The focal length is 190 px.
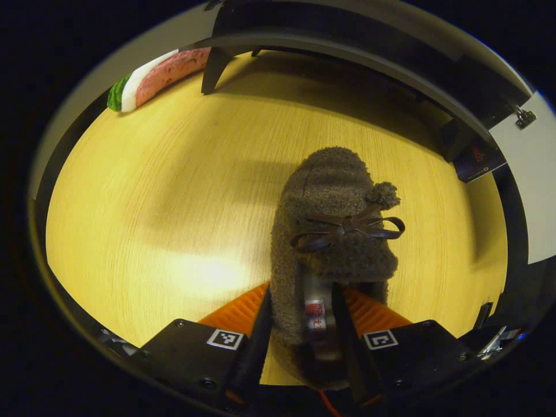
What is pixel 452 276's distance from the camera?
0.546 ft

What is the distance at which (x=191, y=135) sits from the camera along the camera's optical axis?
0.695 ft

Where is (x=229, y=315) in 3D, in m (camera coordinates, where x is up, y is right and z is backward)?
(-0.076, -0.033, -0.097)

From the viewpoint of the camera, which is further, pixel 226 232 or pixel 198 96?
pixel 198 96

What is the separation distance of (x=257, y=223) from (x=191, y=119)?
0.202 m

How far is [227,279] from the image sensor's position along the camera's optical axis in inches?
6.25

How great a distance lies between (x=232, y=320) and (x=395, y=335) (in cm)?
9.1

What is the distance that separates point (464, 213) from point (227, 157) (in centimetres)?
40.2

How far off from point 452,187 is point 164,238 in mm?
451

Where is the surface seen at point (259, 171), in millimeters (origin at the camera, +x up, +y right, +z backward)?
(47, -22, -201)

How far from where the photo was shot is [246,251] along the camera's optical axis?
0.170 m

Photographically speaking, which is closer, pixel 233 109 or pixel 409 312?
pixel 409 312

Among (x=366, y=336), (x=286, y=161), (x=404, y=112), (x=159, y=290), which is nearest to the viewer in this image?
(x=366, y=336)

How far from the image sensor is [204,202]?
0.602 ft

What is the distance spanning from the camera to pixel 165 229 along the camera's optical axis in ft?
0.558

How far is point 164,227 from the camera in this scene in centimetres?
17.1

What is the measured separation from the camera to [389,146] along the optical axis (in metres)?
0.238
